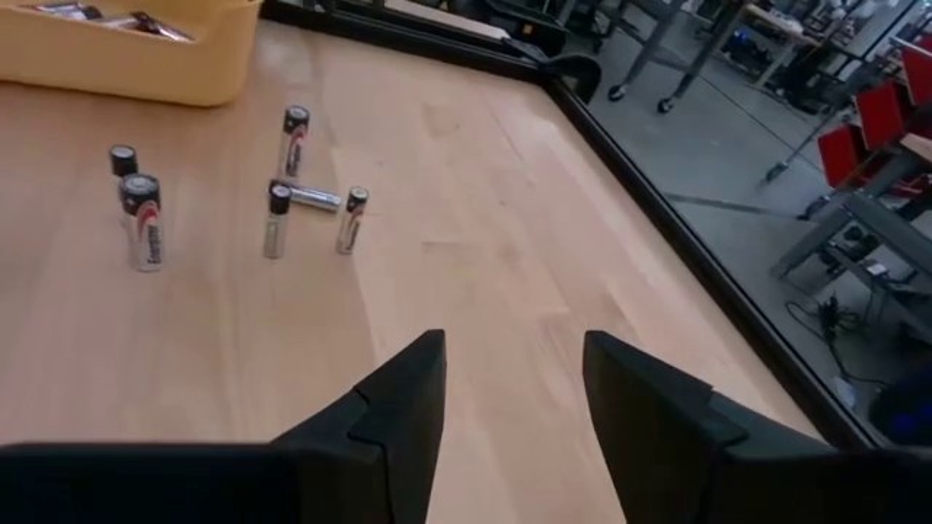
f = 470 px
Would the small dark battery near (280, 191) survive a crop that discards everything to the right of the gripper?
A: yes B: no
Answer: A
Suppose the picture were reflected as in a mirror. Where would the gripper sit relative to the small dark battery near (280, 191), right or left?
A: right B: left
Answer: B
